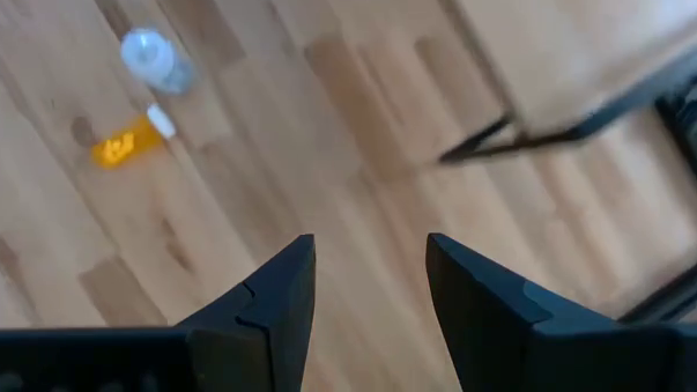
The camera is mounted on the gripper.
- If the image were flipped top to bottom before planning, on which side, left or right, would the orange bottle at x=142, y=137 appear?
A. right
B. left
- B.
- To retreat from the orange bottle at x=142, y=137, should a gripper at the image's centre head right or left in the picture?
A. right
B. left
- A.
